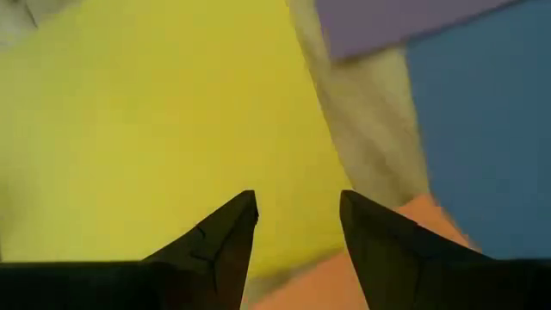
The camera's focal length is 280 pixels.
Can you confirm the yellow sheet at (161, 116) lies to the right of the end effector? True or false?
False
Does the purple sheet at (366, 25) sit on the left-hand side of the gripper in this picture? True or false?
False
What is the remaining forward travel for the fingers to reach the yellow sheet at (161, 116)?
0.108 metres
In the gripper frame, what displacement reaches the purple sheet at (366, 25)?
0.044 metres to the right, 0.070 metres up, 0.083 metres forward
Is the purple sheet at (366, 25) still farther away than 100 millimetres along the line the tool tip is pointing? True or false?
False
